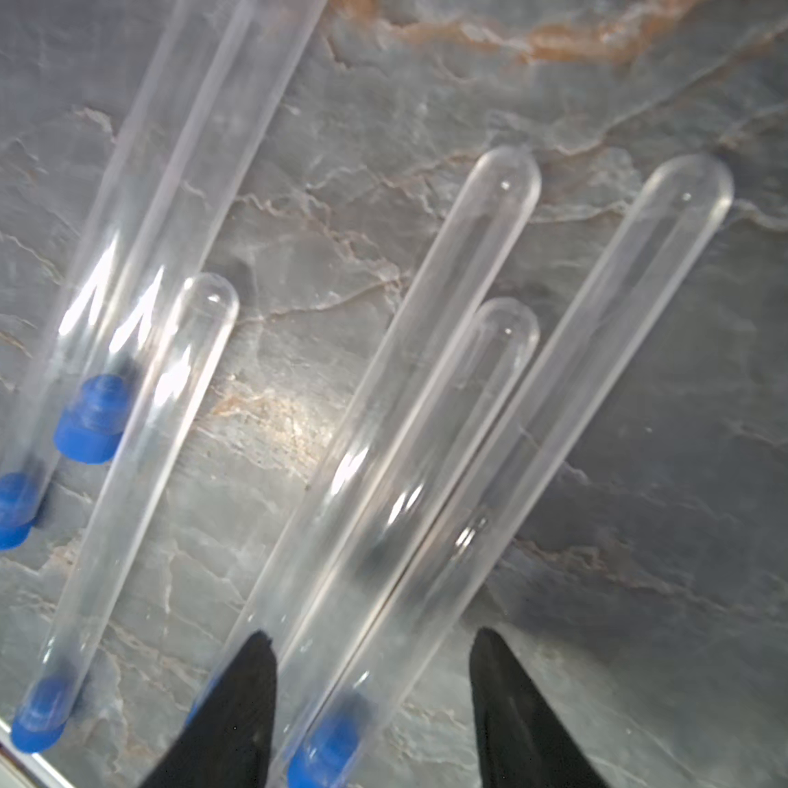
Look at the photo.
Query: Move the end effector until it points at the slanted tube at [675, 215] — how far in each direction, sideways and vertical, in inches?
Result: right by 2.2 inches, then up by 3.1 inches
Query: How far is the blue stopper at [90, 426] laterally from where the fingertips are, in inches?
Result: left by 2.9 inches
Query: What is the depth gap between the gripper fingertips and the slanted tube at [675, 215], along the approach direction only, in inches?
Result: 1.1 inches
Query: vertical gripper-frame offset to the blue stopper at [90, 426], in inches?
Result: up by 1.1 inches
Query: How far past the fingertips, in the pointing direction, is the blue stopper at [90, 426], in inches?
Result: 1.6 inches
